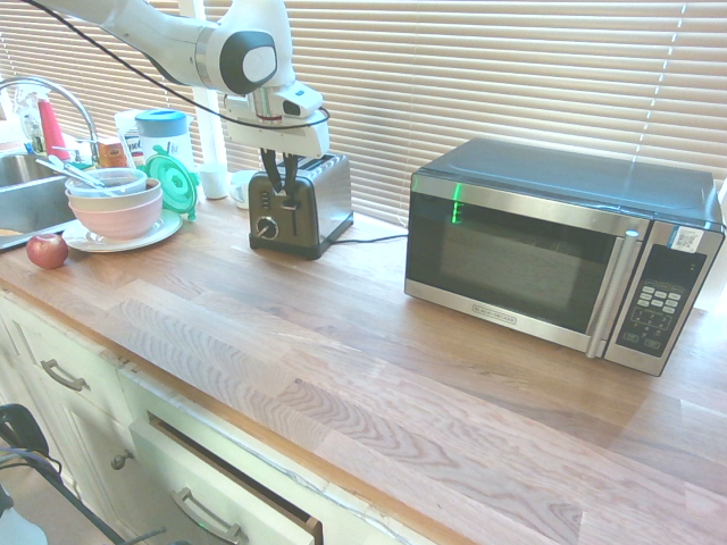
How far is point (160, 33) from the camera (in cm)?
63.8
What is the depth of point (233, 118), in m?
0.82
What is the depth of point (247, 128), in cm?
81.8
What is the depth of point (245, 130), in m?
0.82
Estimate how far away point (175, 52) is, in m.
0.64
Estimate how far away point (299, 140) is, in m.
0.79
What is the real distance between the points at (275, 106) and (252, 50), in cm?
11.6
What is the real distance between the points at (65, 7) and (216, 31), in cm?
20.9
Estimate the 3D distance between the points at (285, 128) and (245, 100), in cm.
9.1
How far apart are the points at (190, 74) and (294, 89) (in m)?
0.17
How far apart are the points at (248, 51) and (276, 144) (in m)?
0.20
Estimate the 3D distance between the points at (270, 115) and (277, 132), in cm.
3.6
